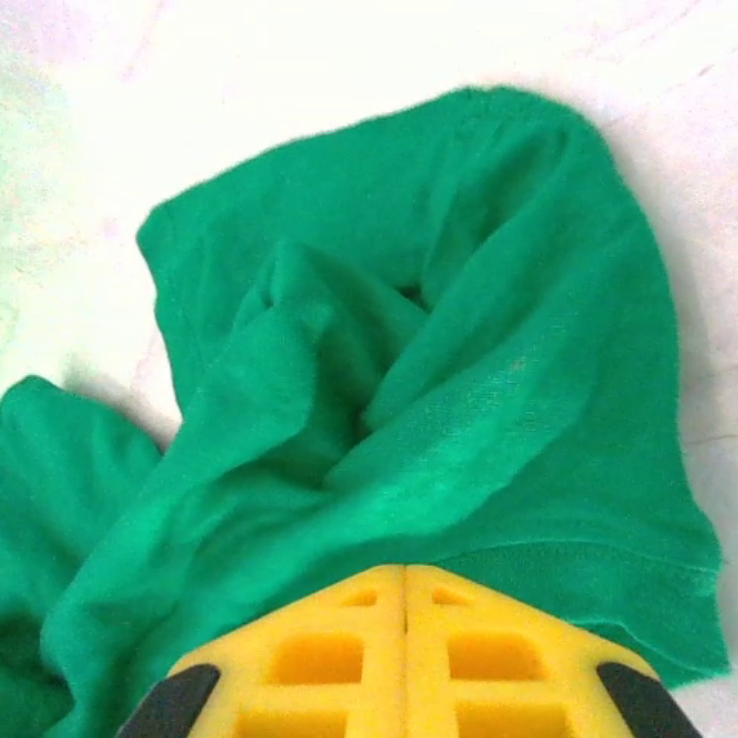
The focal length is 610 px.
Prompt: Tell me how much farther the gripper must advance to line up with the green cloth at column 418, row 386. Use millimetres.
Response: Roughly 62 millimetres.

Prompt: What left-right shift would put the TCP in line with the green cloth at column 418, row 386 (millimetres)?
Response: Right 4 millimetres.

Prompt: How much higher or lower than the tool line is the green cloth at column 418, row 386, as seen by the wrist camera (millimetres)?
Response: Up 5 millimetres.

